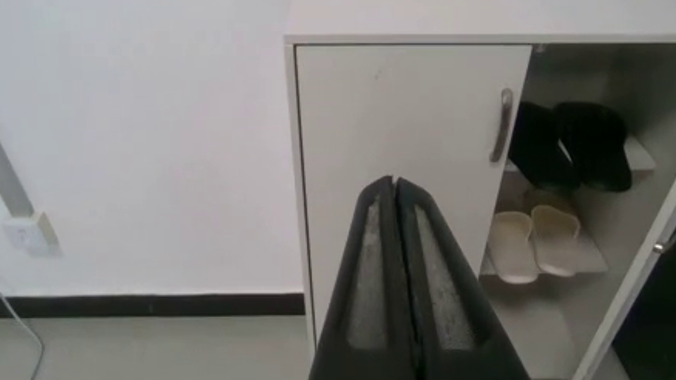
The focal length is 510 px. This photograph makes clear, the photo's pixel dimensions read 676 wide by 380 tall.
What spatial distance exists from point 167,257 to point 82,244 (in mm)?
193

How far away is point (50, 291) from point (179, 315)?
0.32m

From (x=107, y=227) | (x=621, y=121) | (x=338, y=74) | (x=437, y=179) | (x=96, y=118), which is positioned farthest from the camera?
(x=107, y=227)

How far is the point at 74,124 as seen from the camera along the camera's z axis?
1003 millimetres

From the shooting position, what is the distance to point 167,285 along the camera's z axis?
127.6 cm

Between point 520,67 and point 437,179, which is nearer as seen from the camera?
point 520,67

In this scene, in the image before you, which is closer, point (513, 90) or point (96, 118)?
point (513, 90)

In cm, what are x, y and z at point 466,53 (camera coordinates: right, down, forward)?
(14.8, -15.7, 58.8)

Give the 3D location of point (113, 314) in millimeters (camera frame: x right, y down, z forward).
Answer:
(-587, 325, 1324)

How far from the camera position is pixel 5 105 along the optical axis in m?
0.98

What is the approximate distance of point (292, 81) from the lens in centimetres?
58.6

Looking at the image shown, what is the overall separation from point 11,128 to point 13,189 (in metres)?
0.15

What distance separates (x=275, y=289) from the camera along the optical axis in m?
1.29

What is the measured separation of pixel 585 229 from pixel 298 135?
2.332 feet

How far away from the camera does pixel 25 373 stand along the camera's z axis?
121.7cm

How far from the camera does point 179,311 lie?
1.32m

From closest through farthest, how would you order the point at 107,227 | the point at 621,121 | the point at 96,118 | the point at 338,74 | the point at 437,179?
1. the point at 338,74
2. the point at 437,179
3. the point at 621,121
4. the point at 96,118
5. the point at 107,227

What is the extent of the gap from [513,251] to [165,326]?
0.89 metres

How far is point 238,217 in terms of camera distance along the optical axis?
114.5cm

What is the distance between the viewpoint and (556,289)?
1.18m

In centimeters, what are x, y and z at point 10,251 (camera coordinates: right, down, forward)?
(-77.2, 14.4, 120.4)

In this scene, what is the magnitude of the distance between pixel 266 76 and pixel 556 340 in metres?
0.83

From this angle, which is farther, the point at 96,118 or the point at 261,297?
the point at 261,297
